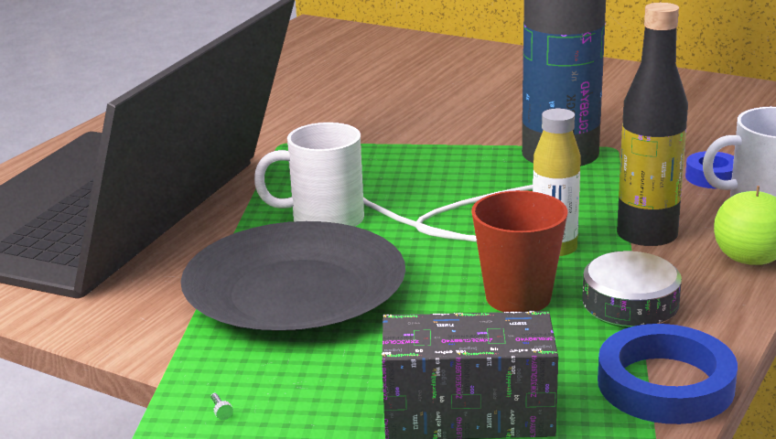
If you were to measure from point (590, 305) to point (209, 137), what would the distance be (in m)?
0.433

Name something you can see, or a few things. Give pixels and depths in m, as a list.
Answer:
- bolt (221,408): 0.964 m
- bottle (653,137): 1.154 m

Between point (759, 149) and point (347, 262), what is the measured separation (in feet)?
1.404

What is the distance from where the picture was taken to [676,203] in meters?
1.194

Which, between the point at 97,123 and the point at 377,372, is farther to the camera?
the point at 97,123

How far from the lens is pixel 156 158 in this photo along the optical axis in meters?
1.164

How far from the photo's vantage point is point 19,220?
1.279 m

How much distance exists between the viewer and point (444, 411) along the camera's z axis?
0.925 meters

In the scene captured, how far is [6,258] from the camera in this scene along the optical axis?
47.43 inches

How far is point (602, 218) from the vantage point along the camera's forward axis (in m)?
1.262

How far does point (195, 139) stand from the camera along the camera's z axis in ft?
4.035

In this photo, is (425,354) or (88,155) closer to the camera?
(425,354)

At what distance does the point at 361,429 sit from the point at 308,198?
1.137 feet

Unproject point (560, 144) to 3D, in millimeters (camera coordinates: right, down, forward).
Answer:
(160, -69, 1147)

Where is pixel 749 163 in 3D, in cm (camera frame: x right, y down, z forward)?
(36.6, -5.7, 124.7)

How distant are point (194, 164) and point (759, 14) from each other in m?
0.770

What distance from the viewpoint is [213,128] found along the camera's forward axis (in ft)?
4.140

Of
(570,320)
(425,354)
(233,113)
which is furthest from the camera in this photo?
(233,113)
